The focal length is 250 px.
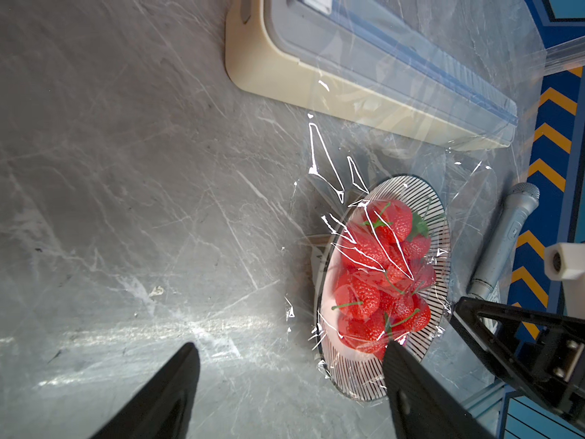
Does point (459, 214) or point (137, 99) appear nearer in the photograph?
point (137, 99)

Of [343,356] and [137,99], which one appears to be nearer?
[137,99]

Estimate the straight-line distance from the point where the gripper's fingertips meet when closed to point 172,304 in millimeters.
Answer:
103

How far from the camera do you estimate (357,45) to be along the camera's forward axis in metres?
0.143

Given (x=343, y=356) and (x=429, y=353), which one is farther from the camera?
(x=429, y=353)

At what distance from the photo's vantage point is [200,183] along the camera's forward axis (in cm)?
16.4

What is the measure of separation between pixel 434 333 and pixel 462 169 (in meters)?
0.232

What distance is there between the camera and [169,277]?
15.9 cm

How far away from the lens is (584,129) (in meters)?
0.538

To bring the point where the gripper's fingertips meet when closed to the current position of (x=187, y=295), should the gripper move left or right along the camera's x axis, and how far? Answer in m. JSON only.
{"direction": "left", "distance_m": 0.071}

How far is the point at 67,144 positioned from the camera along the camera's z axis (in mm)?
126

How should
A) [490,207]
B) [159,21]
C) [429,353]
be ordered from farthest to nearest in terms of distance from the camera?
[490,207] → [429,353] → [159,21]

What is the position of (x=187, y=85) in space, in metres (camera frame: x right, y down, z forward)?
(-0.066, -0.079, 0.154)

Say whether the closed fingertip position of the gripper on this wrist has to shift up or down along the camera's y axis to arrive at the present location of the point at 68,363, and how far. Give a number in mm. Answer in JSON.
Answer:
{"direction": "down", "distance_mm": 24}

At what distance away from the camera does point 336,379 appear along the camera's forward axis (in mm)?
200

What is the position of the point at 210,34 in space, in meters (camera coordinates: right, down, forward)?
(-0.053, -0.113, 0.158)

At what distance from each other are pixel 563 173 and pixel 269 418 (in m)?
0.767

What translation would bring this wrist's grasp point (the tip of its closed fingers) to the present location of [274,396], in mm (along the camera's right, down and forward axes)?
(-16, 94, 118)

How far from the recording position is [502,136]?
0.286 metres

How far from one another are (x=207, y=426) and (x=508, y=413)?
74.5 cm

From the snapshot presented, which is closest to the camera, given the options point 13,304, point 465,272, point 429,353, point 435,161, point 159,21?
point 13,304

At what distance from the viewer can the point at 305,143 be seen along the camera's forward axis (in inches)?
8.15

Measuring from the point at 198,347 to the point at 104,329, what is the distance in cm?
5.8

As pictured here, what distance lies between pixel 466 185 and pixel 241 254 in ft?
1.220

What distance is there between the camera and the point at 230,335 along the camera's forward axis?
186 millimetres

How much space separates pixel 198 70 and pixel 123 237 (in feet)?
0.351

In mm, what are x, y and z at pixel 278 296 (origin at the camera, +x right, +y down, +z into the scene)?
(-12, 60, 206)
